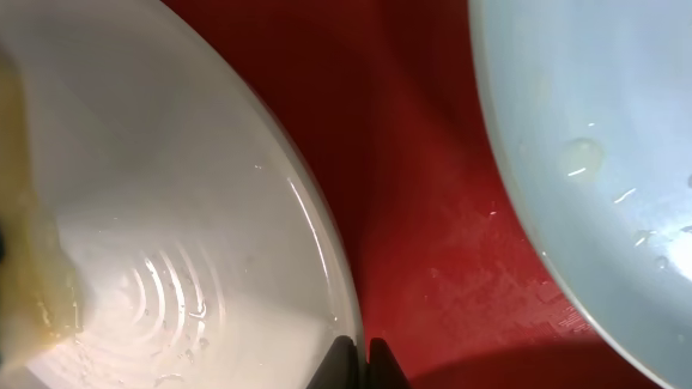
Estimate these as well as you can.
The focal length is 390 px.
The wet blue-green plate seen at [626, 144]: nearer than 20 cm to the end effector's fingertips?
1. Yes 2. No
1
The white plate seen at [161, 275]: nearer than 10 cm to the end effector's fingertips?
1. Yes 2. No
1
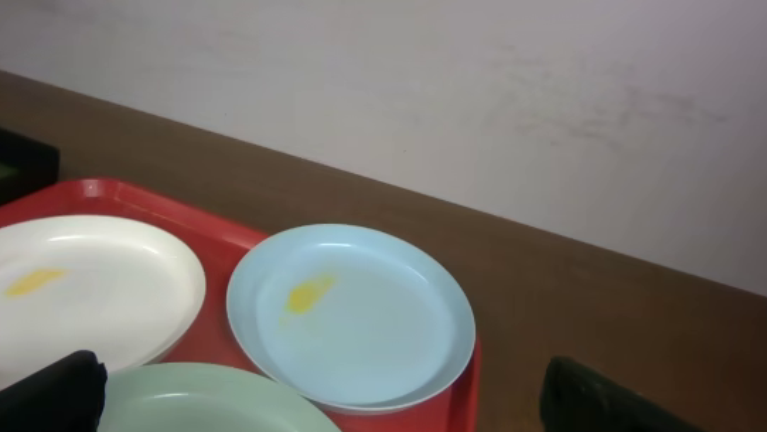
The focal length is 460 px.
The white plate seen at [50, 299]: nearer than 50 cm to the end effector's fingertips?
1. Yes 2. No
1
